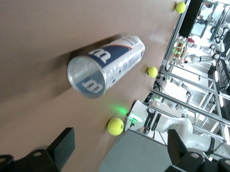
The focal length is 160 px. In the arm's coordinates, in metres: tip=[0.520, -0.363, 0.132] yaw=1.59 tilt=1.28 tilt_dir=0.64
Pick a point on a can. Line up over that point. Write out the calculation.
Can: pixel (107, 68)
Spot straight below the gripper: (25, 87)
Gap right in the image ≈ 0.093 m
Gap up in the image ≈ -0.035 m (measured in the arm's xy plane; from this camera angle, the point appears above the landing spot)
Image right, in the arm's axes = (cos(yaw), sin(yaw)) = (cos(1.59), sin(1.59)) = (-0.019, 1.000)
Image up, in the arm's axes = (-sin(yaw), cos(yaw)) = (-1.000, -0.019)
Move = gap right × image right + gap up × image up = 0.093 × (-0.019, 1.000) + (-0.035) × (-1.000, -0.019) = (0.033, 0.094) m
New position = tip + move = (0.520, -0.363) + (0.033, 0.094) = (0.553, -0.269) m
Length of the move = √(0.033² + 0.094²) = 0.100 m
Already lined up (within 0.02 m)? 0.100 ≥ 0.02, so no
